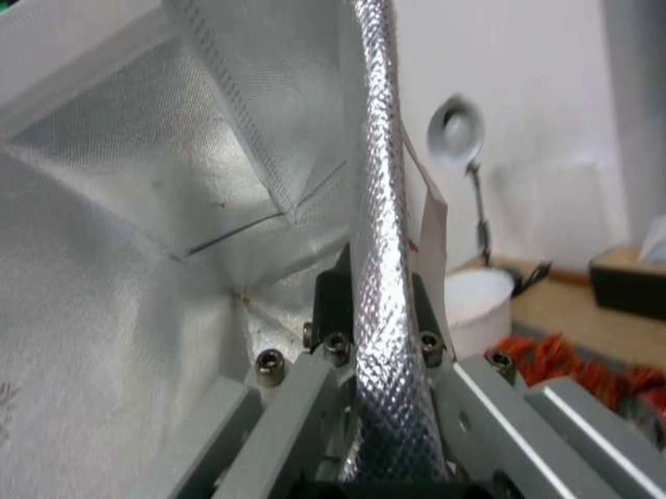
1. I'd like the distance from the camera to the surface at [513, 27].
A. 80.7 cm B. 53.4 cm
A
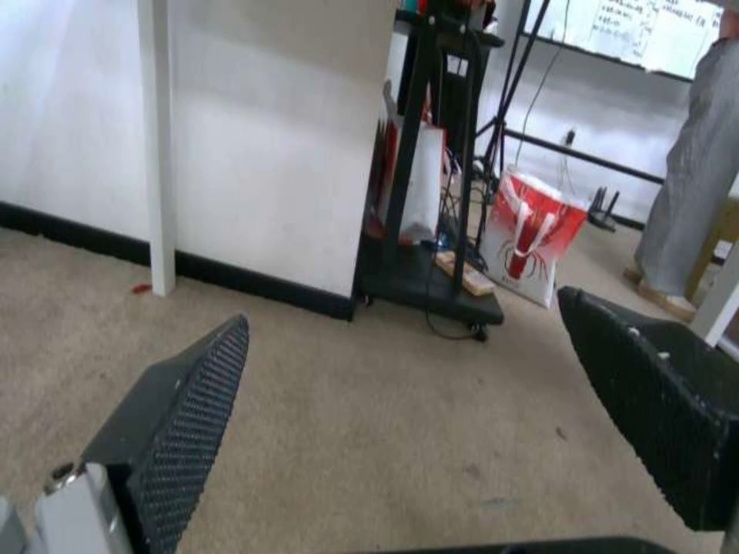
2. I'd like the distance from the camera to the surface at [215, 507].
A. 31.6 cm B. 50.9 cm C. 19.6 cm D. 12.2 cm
B
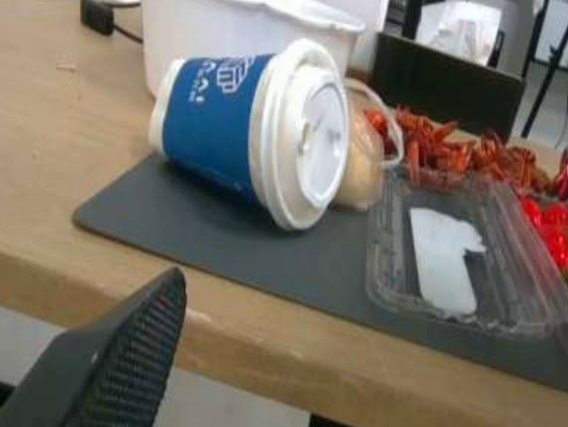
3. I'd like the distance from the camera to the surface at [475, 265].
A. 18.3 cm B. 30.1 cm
B
